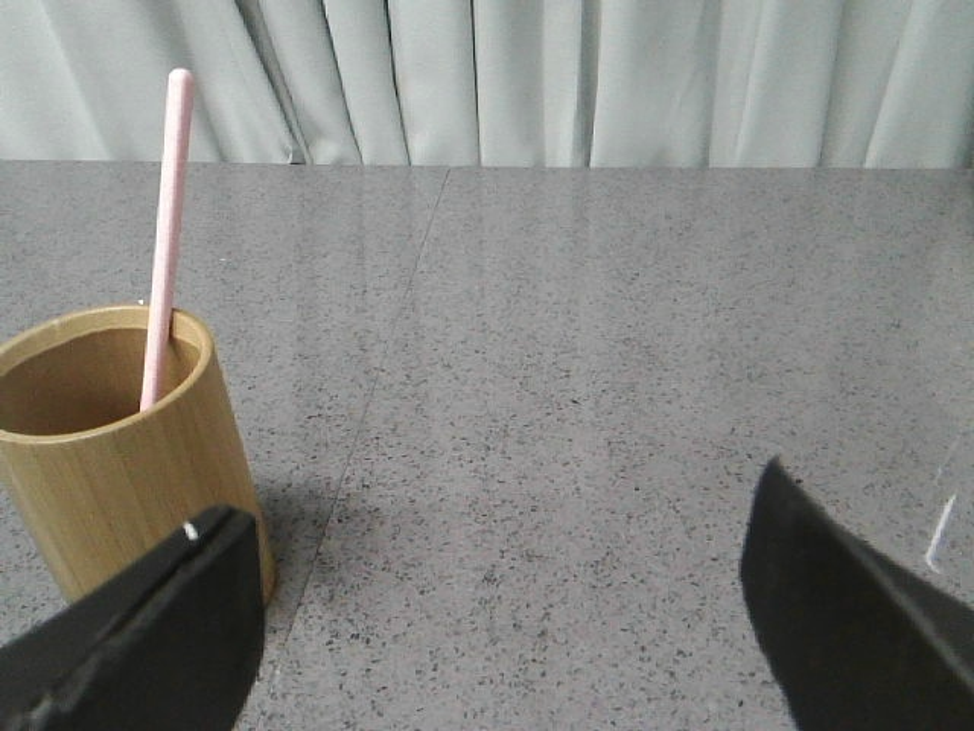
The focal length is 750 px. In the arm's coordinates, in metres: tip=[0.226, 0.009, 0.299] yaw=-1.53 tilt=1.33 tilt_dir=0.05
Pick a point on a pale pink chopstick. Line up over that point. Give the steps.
Pale pink chopstick: pixel (180, 79)
Where the gripper would land: below the image
Error right in the image ≈ -0.104 m
Error up in the image ≈ 0.182 m
Image right, in the arm's axes = (cos(yaw), sin(yaw)) = (cos(-1.53), sin(-1.53)) = (0.041, -0.999)
Image up, in the arm's axes = (-sin(yaw), cos(yaw)) = (0.999, 0.041)
Move = error right × image right + error up × image up = -0.104 × (0.041, -0.999) + 0.182 × (0.999, 0.041) = (0.178, 0.111) m
New position = tip + move = (0.226, 0.009) + (0.178, 0.111) = (0.404, 0.120) m
Distance to move = √(0.178² + 0.111²) = 0.210 m
Already lined up (within 0.02 m)? 0.210 ≥ 0.02, so no
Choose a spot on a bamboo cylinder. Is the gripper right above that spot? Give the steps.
Bamboo cylinder: pixel (102, 475)
Where the gripper would land: below the image
Error right in the image ≈ -0.132 m
Error up in the image ≈ 0.101 m
Image right, in the arm's axes = (cos(yaw), sin(yaw)) = (cos(-1.53), sin(-1.53)) = (0.041, -0.999)
Image up, in the arm's axes = (-sin(yaw), cos(yaw)) = (0.999, 0.041)
Move = error right × image right + error up × image up = -0.132 × (0.041, -0.999) + 0.101 × (0.999, 0.041) = (0.095, 0.136) m
New position = tip + move = (0.226, 0.009) + (0.095, 0.136) = (0.321, 0.145) m
Distance to move = √(0.095² + 0.136²) = 0.166 m
Lined up (within 0.02 m)? 0.166 ≥ 0.02, so no
